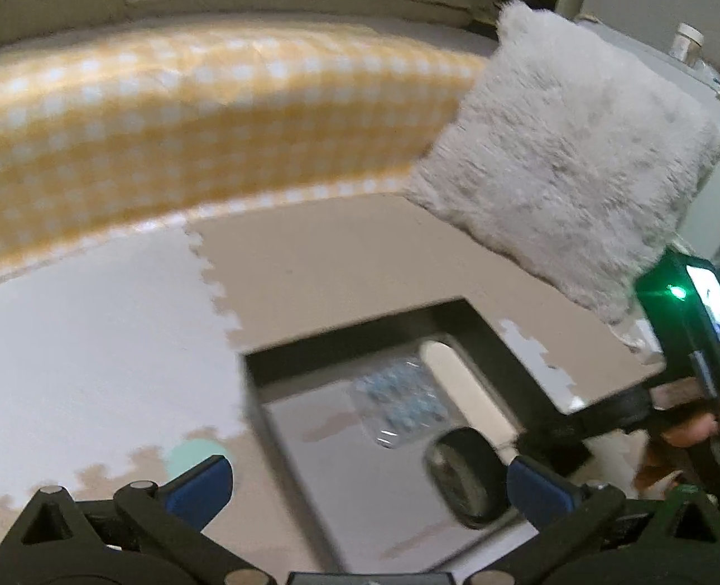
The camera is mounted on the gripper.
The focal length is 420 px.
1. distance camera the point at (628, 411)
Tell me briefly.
Roughly 18 cm from the viewpoint.
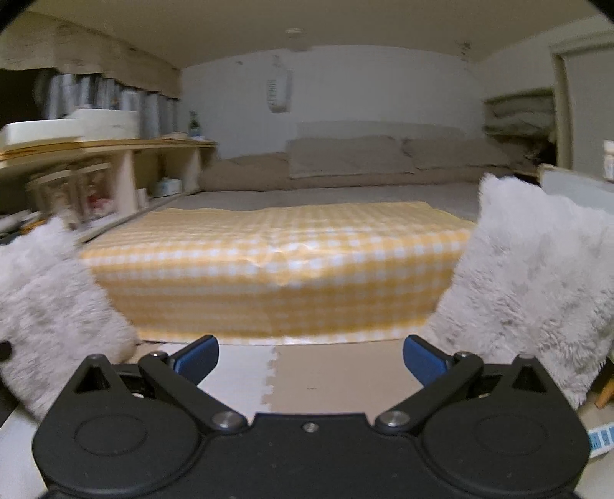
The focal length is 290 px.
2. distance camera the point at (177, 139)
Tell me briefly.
Roughly 122 cm from the viewpoint.
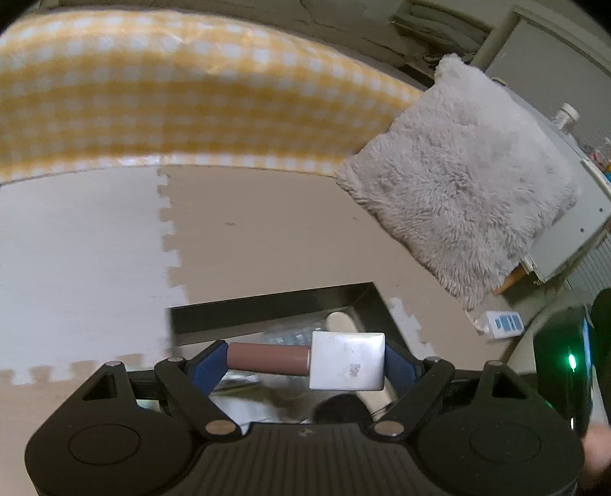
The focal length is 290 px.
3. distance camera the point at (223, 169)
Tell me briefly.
Roughly 42 cm from the viewpoint.
